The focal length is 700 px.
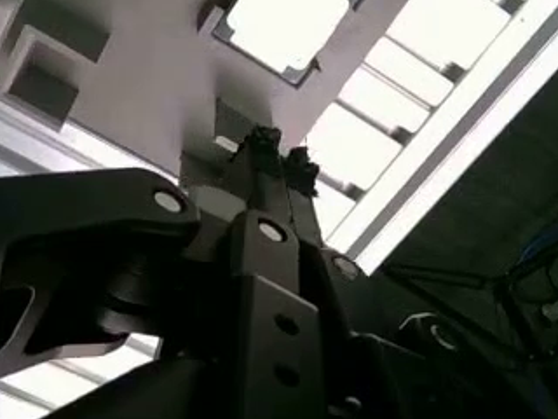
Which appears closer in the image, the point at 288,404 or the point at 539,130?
the point at 288,404

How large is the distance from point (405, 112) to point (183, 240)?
0.869 feet

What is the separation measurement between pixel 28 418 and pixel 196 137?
243 millimetres

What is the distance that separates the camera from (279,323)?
0.315 feet

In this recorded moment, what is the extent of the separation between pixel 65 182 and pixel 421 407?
61mm

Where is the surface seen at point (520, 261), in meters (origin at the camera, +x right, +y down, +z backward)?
(0.482, 0.104, -1.435)

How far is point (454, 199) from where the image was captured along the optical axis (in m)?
1.388

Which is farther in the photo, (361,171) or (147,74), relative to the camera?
(361,171)

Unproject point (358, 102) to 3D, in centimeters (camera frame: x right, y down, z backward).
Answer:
(3.9, -5.4, -35.5)

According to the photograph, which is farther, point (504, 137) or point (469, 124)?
point (504, 137)

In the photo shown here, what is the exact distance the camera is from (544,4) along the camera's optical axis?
1.103 feet

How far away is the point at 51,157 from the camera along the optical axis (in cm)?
36.0

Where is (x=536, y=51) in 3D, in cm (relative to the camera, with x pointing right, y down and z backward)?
(12.3, -7.6, -34.8)

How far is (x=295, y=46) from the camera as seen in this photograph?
1.035ft

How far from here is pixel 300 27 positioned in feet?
1.019

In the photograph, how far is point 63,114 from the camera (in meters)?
0.308

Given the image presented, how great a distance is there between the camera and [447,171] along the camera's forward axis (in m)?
0.378

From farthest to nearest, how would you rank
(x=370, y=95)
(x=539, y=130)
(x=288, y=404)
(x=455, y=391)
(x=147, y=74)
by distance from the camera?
(x=539, y=130), (x=370, y=95), (x=147, y=74), (x=455, y=391), (x=288, y=404)

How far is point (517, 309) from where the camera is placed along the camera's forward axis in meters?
1.271

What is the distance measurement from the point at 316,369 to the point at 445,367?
0.029 metres

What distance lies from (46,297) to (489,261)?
1.445 meters

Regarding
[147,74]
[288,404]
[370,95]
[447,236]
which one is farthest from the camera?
[447,236]

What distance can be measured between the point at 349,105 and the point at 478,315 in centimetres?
118.0
